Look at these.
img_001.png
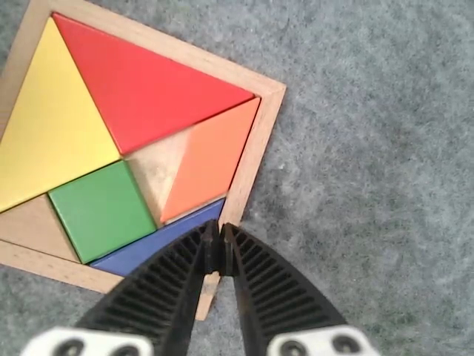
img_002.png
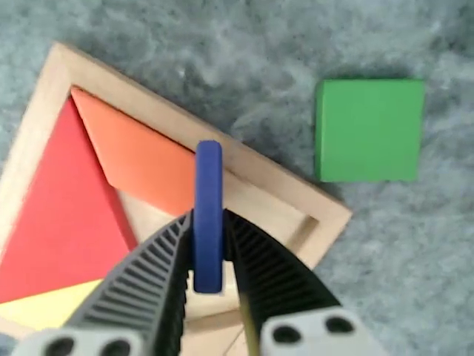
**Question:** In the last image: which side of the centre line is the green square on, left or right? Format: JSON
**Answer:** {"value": "right"}

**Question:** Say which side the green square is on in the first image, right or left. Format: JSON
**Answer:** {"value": "left"}

